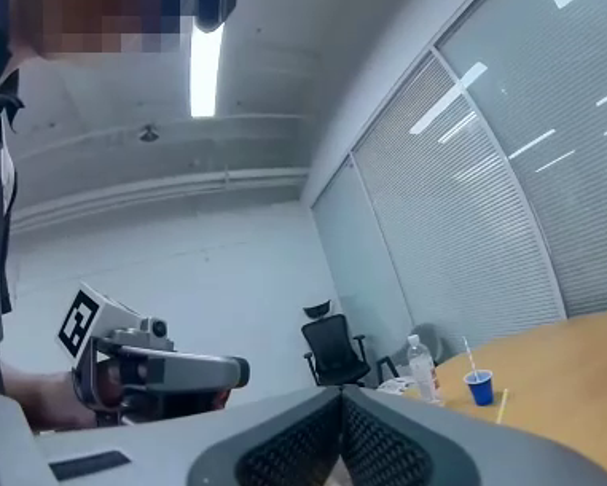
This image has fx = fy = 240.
<question>From this vantage point, how far off is the surface at [344, 255]?</question>
<answer>2.56 meters</answer>
<question>From this vantage point, how far off is the surface at [368, 313]?</question>
<answer>2.28 meters</answer>
<question>From this vantage point, how far off is the surface at [252, 172]?</question>
<answer>2.74 meters</answer>
<question>From this vantage point, how far off is the surface at [193, 313]?</question>
<answer>2.59 meters</answer>
<question>From this vantage point, how far off is the surface at [443, 171]?</question>
<answer>1.29 meters</answer>
<question>From this vantage point, how far off is the surface at [399, 238]?</question>
<answer>1.75 meters</answer>
<question>Estimate the true distance between the surface at [193, 313] and the surface at [399, 238].</question>
<answer>2.30 meters</answer>
<question>What distance separates the surface at [190, 362] from the camera?</question>
<answer>0.16 meters</answer>
